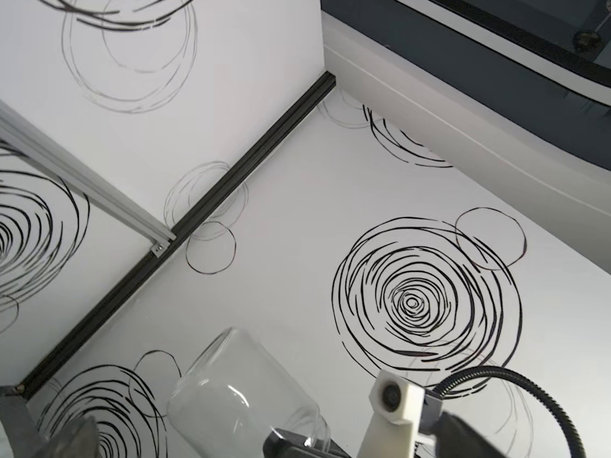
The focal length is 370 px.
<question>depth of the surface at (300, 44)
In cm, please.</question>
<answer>74.5 cm</answer>
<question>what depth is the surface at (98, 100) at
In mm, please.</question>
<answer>483 mm</answer>
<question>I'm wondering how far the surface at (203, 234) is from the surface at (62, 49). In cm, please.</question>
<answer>45.8 cm</answer>
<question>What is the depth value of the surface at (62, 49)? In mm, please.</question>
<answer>408 mm</answer>
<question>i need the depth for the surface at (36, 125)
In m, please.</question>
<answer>0.434 m</answer>
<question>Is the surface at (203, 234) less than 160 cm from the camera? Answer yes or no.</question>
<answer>Yes</answer>
